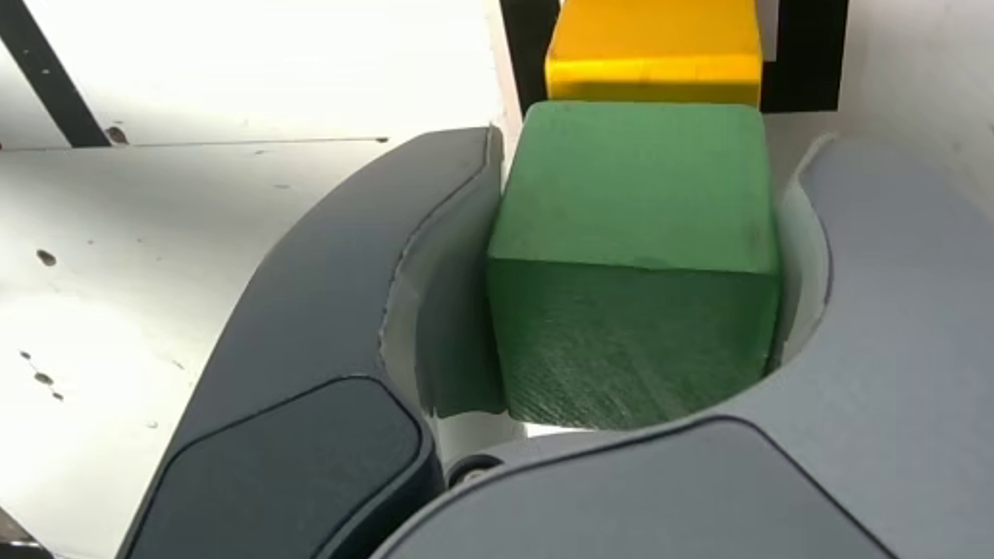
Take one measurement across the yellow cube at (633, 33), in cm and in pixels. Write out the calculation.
Physical size: about 3.9 cm
Edge pixels: (556, 32), (758, 37)
Size in the image = sqrt((758 - 556)^2 + (37 - 32)^2) = 202 px
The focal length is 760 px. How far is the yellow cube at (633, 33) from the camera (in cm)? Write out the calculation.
Depth = focal length * physical size / size in the image = 760 * 3.9 / 202 = 14.7 cm
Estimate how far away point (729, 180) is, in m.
0.109
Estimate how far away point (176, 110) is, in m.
0.279
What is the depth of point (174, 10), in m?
0.251
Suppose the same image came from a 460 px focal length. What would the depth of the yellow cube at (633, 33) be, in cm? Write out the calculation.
Depth = focal length * physical size / size in the image = 460 * 3.9 / 202 = 8.9 cm
